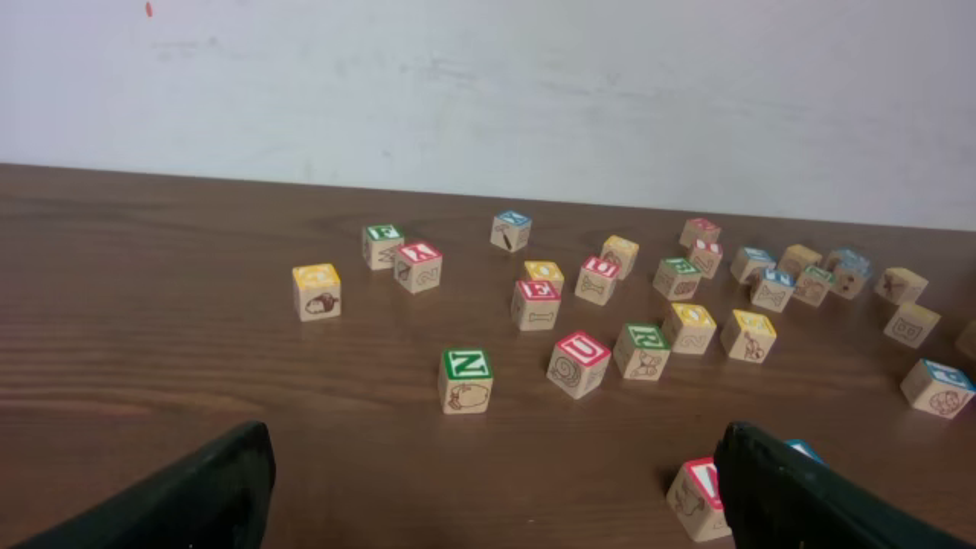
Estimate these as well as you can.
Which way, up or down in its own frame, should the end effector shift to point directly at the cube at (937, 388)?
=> down
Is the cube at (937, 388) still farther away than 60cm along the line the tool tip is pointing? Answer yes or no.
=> No
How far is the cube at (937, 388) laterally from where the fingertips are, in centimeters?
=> right: 34.4
